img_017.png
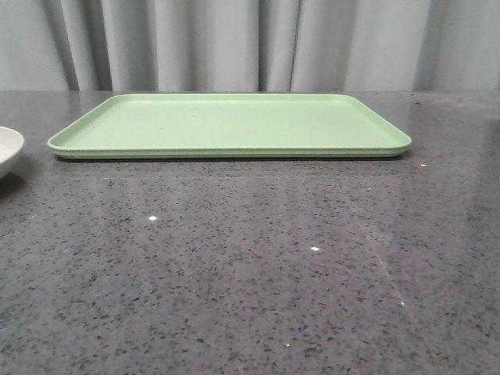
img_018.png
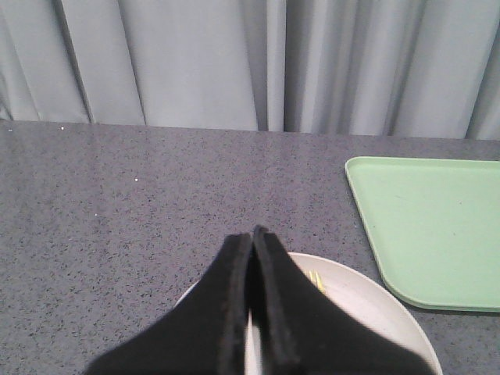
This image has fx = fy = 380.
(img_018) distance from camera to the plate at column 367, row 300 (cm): 33.0
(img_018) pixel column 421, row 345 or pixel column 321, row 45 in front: pixel column 421, row 345
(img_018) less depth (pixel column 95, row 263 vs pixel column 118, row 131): pixel column 95, row 263
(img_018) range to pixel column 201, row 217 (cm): 44.7
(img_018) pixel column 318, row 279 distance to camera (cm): 35.0
